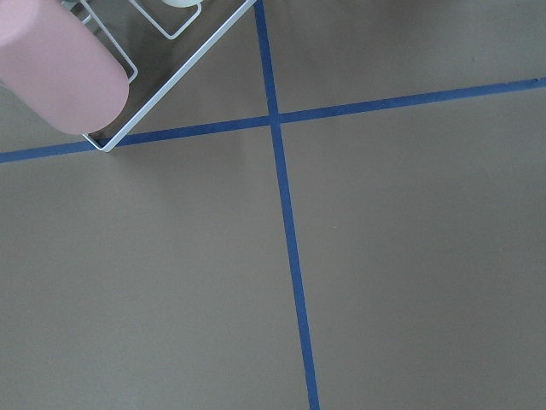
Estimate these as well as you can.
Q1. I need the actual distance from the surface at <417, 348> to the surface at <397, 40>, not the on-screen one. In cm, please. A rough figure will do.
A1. 31

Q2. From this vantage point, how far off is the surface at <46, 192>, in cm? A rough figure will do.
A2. 40

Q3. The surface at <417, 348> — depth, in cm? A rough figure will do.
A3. 40

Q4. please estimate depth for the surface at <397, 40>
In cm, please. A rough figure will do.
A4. 40

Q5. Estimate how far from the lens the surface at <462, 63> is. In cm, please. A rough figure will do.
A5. 40

